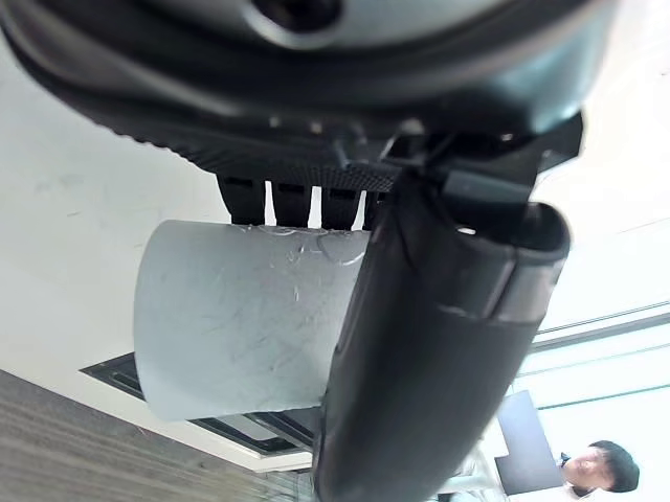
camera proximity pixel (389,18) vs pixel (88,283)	pixel (389,18)
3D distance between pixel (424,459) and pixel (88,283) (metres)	0.491
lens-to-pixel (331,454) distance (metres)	0.069
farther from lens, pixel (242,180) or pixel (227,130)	pixel (242,180)
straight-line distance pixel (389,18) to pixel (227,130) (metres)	0.029
